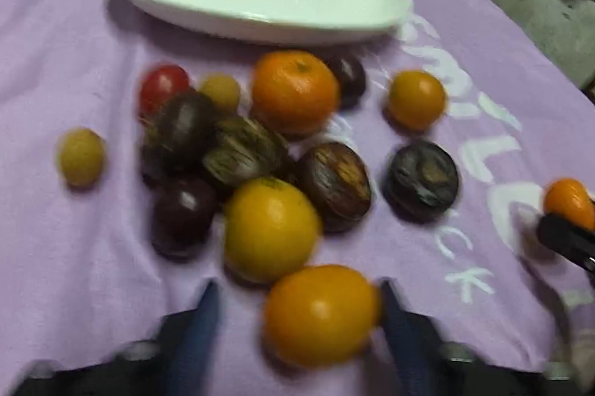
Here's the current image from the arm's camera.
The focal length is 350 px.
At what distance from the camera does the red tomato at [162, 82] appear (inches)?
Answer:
5.9 in
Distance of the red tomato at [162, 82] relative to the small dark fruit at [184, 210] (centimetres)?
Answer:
7.1 cm
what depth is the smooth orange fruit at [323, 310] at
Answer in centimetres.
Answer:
9.7 cm
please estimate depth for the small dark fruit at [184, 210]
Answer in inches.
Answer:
4.6 in
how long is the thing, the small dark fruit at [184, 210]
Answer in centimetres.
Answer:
3.1 cm
